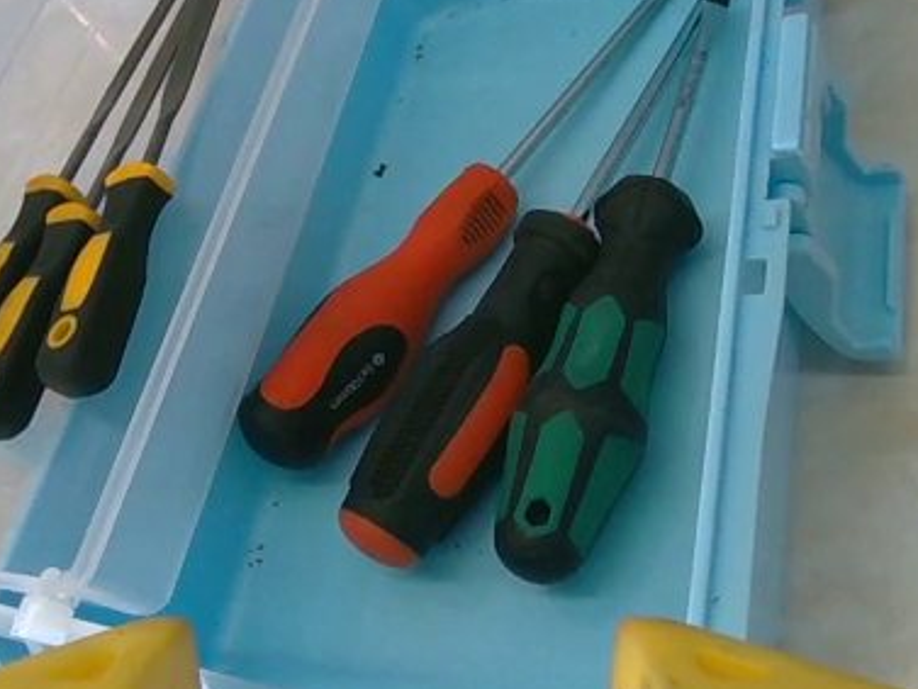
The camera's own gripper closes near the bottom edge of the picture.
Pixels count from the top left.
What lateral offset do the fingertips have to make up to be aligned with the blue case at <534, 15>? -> right by 4.6 cm
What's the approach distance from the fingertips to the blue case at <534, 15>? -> about 26.5 cm
